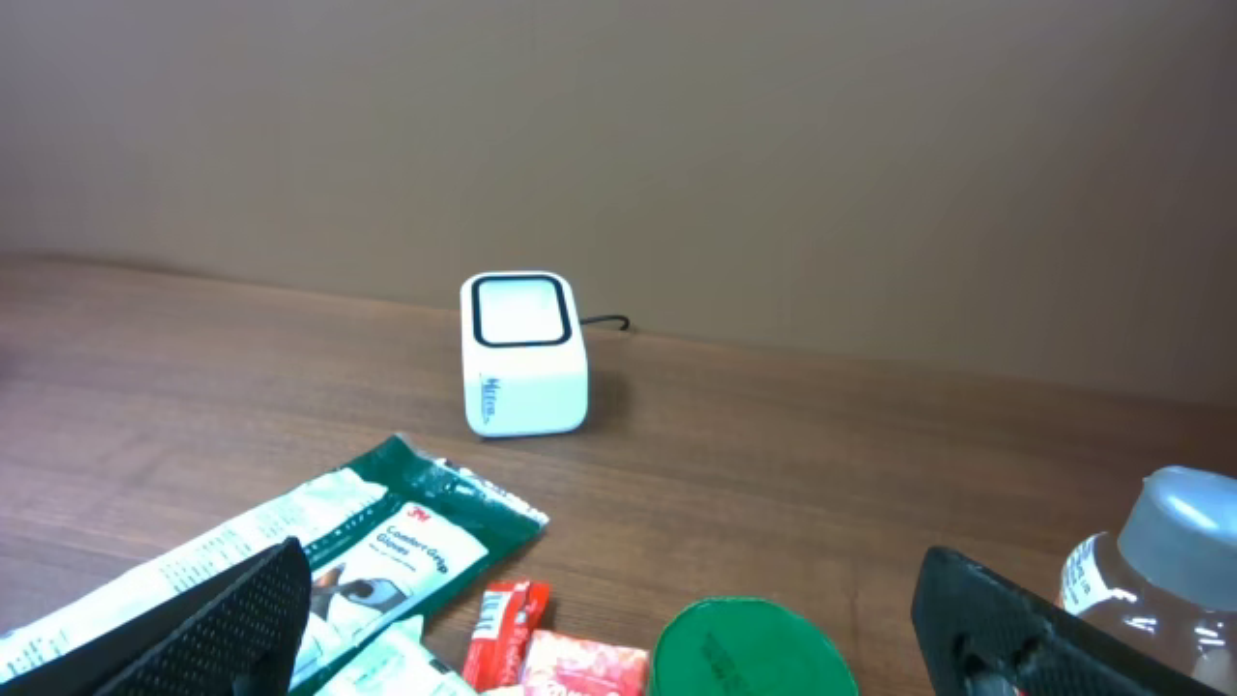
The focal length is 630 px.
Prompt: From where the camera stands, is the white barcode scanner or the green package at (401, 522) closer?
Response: green package

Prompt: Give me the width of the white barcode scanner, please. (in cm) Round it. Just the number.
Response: 9

